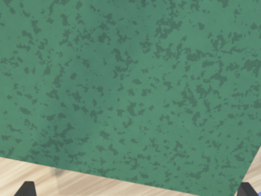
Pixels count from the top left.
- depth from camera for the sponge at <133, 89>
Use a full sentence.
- Seen from the camera, the sponge at <133, 89> lies at a depth of 7.3 centimetres.
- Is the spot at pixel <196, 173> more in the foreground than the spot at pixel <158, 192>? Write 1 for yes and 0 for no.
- 1
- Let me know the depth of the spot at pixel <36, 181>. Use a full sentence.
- From the viewpoint of this photo, the spot at pixel <36, 181> is 11.7 centimetres away.
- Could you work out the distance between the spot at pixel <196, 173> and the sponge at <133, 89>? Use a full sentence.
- The actual distance between the spot at pixel <196, 173> and the sponge at <133, 89> is close to 4.2 centimetres.
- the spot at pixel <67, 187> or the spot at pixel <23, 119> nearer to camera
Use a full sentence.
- Of the spot at pixel <67, 187> and the spot at pixel <23, 119>, the one in front from the camera's view is the spot at pixel <23, 119>.
